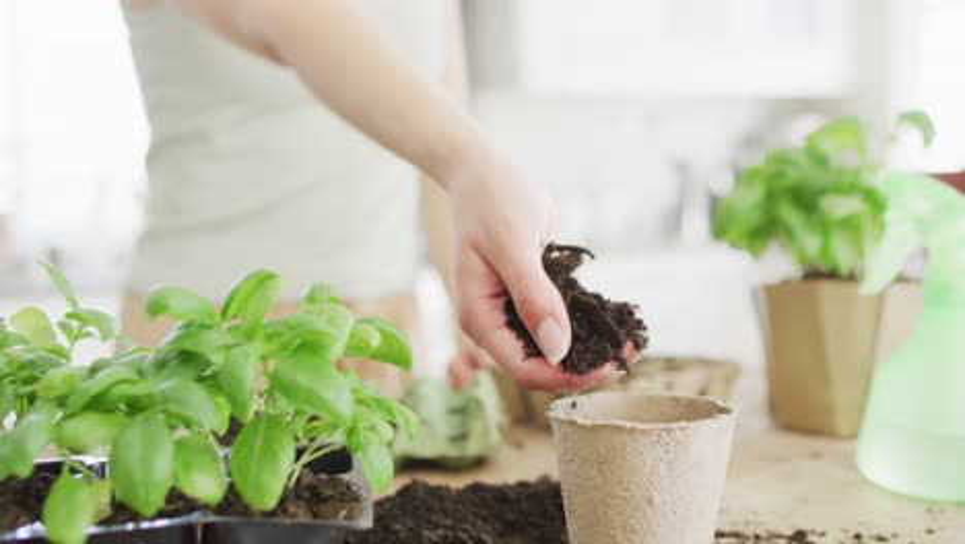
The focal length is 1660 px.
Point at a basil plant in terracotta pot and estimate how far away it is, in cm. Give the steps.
Location: (829, 264)
Endpoints: (821, 128), (825, 433)
Span in pixels = √((825 − 821)² + (433 − 128)²) = 305 px
True span ≈ 19.4 cm
Depth = focal length × true span / span in pixels = 1660 × 19.4 / 305 = 105.6 cm
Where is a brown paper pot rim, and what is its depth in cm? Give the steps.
Location: (638, 411)
Endpoints: (547, 411), (733, 411)
Span in pixels = 733 − 547 = 186 px
True span ≈ 8.3 cm
Depth = focal length × true span / span in pixels = 1660 × 8.3 / 186 = 74.1 cm
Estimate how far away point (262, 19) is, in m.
0.836
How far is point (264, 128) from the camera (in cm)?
121.9
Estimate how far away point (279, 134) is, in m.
1.218
